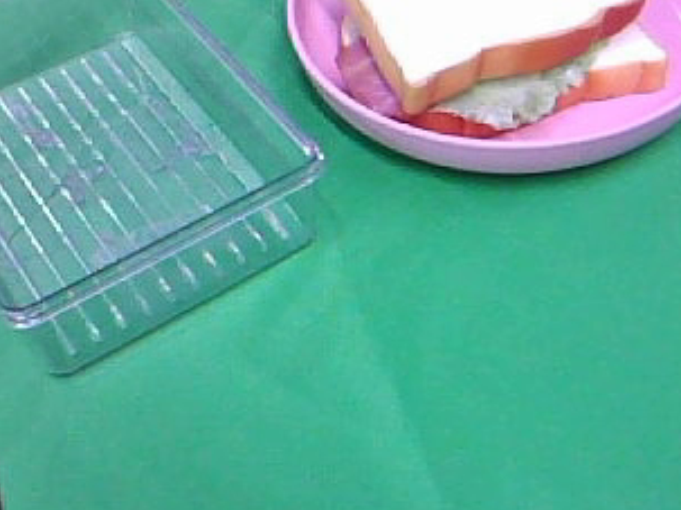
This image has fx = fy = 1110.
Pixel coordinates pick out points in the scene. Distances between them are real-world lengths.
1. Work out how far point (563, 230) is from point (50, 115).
24.6 cm
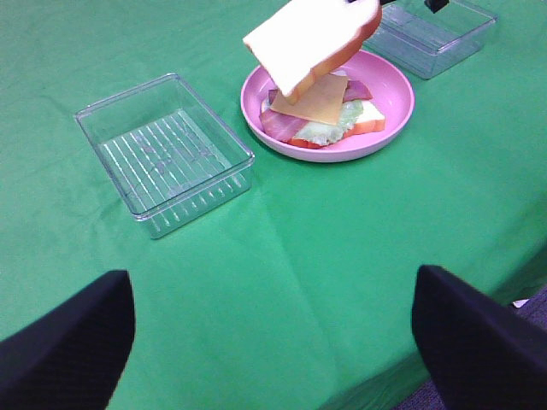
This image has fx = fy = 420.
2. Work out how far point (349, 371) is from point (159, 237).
22.0 cm
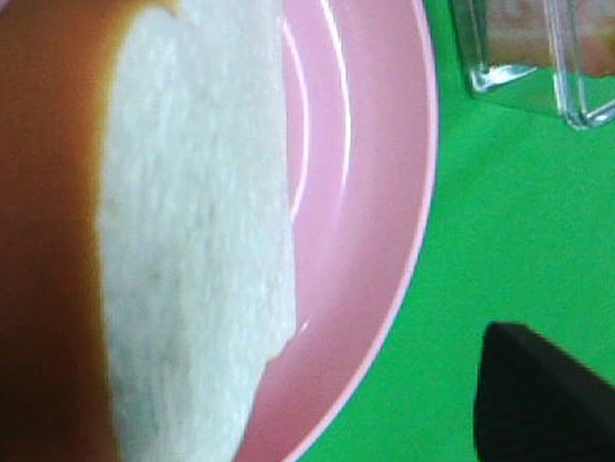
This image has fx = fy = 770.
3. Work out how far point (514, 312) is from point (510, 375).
22.2 cm
